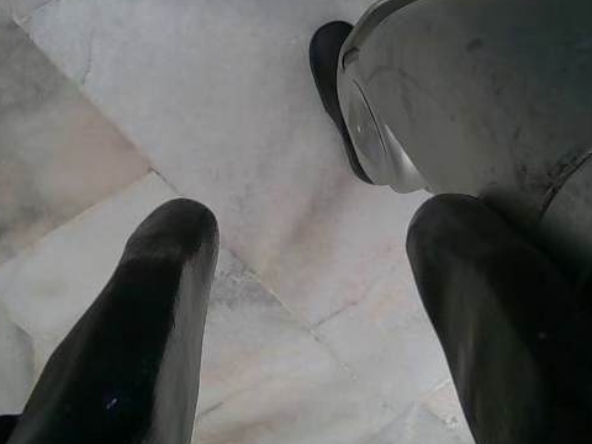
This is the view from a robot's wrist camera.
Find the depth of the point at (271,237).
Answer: 63.0 cm
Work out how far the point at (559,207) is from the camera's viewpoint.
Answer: 8.3 cm
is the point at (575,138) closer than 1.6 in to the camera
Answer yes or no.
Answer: no
